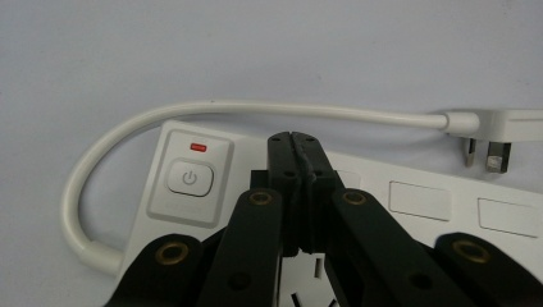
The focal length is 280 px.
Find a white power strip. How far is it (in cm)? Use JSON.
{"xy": [206, 159], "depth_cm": 11.9}
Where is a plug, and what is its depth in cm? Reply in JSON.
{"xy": [507, 125], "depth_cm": 13.2}
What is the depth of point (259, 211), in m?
0.07
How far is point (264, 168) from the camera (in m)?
0.12
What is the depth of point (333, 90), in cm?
16.5
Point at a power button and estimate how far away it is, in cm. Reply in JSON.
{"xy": [191, 175], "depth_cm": 11.6}
